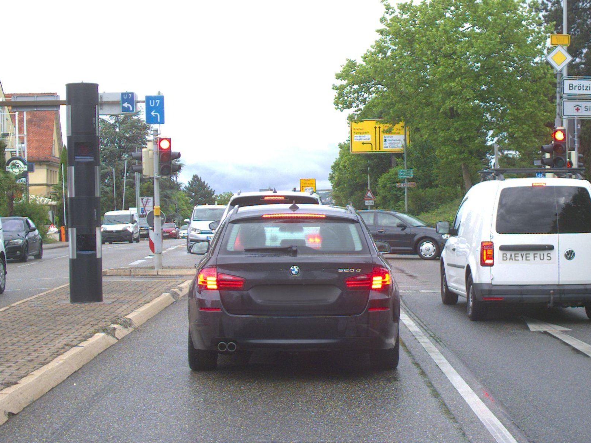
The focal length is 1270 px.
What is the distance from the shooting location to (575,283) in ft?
50.1

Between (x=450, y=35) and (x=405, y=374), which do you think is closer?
(x=405, y=374)

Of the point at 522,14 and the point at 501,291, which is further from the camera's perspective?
the point at 522,14

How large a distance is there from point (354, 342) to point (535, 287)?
5671 mm

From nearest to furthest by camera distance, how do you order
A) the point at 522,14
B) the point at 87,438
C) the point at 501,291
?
the point at 87,438 < the point at 501,291 < the point at 522,14

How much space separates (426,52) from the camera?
5968 cm

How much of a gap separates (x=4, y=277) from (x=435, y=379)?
1248 centimetres

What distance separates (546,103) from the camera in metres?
59.3

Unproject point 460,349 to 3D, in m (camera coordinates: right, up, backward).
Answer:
(1.71, -1.32, -13.06)

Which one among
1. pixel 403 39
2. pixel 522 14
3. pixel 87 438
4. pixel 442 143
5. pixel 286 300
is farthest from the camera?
pixel 442 143

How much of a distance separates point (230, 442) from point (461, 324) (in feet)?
27.4

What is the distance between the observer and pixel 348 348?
33.2ft

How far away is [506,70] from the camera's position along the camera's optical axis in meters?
57.8

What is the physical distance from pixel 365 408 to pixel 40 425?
2.34m

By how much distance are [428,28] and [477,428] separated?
5798 cm

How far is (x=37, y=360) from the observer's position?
1126 centimetres

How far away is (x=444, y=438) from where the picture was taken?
323 inches

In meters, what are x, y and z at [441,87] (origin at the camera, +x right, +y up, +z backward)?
(7.23, 6.61, -62.71)

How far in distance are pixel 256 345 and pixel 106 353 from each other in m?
2.66

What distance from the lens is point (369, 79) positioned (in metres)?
61.7

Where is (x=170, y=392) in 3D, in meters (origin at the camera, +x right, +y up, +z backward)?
(-1.00, -1.37, -10.19)

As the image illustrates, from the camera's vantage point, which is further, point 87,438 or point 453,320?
point 453,320

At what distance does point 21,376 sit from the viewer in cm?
1036
